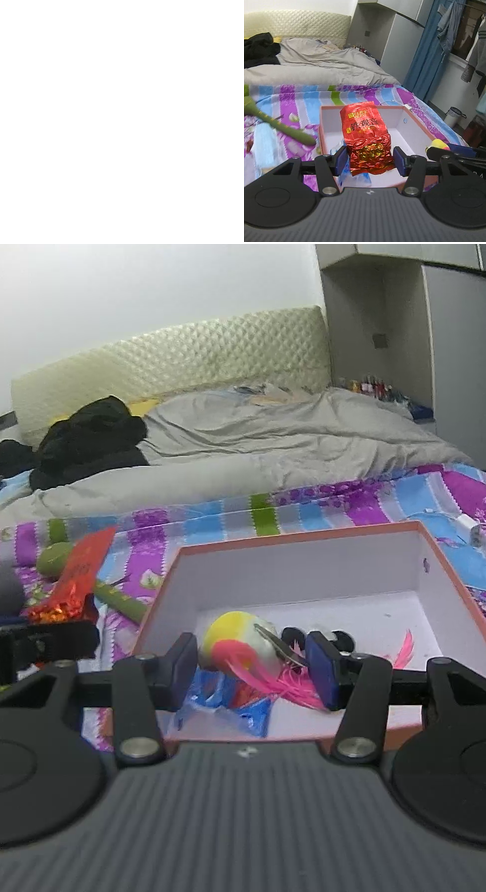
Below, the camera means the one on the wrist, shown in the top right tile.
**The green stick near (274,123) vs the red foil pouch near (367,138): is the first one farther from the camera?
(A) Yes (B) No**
A

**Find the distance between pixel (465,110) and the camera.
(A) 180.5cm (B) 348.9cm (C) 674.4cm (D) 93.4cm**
A

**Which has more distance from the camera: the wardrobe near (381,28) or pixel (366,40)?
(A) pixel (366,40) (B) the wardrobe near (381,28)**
A

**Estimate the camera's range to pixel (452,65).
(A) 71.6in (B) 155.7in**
A

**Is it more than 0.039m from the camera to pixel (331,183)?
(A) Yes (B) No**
A

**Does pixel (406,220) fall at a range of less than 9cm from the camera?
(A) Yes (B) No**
A

